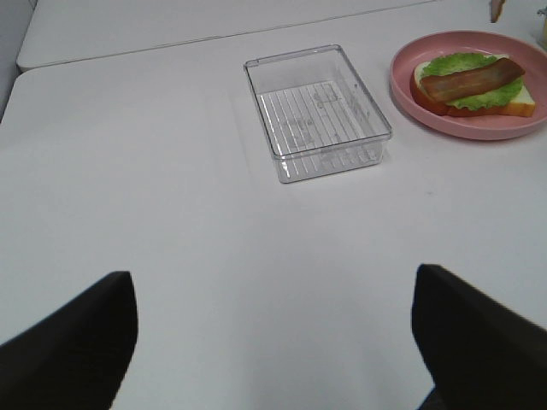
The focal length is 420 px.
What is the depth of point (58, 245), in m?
0.440
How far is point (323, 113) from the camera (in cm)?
55.6
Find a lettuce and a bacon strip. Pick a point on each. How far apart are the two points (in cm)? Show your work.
Lettuce: at (460, 61), depth ≈ 56.3 cm
Bacon strip: at (443, 89), depth ≈ 51.9 cm
Difference across the image ≈ 6.1 cm
Depth difference = 56.3 - 51.9 = 4.4 cm
Straight-line distance = √(difference across the image² + depth difference²) = √(6.1² + 4.4²) = 7.5 cm
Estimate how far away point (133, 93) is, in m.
0.610
